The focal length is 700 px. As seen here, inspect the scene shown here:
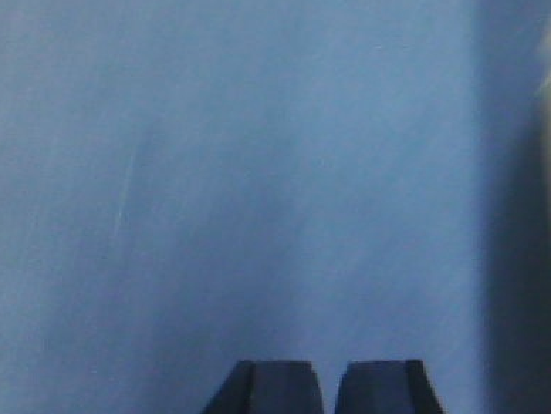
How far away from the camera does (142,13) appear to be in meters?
0.46

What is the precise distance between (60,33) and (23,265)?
0.509 ft

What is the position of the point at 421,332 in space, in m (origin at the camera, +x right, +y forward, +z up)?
(0.074, 0.352, -0.063)

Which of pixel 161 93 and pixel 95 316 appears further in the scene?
pixel 161 93

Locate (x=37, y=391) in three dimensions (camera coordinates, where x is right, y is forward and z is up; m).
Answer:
(-0.119, 0.362, -0.093)

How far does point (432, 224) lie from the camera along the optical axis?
37.7 centimetres

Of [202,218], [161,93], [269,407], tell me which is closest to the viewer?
[269,407]

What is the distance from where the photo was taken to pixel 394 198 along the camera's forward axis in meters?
0.39

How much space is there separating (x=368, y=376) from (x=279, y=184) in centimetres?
29.6

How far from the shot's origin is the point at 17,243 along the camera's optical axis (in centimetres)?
39.7

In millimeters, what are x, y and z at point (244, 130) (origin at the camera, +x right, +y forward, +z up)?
(-18, 412, 45)

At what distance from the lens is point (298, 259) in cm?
37.5

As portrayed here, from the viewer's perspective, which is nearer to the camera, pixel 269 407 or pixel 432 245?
pixel 269 407

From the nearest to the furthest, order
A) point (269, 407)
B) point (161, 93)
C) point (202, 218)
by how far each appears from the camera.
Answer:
point (269, 407) < point (202, 218) < point (161, 93)

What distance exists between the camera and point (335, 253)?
0.37 metres

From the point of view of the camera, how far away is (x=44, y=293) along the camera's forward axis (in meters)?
0.38

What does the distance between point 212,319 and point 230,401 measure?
271 mm

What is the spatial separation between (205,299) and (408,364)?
27.3 cm

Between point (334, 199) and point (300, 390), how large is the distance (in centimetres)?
29.2

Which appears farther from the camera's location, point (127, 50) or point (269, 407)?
point (127, 50)

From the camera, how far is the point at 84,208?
1.317 ft

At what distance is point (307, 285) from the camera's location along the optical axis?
1.208 ft

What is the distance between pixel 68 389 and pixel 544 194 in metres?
0.27
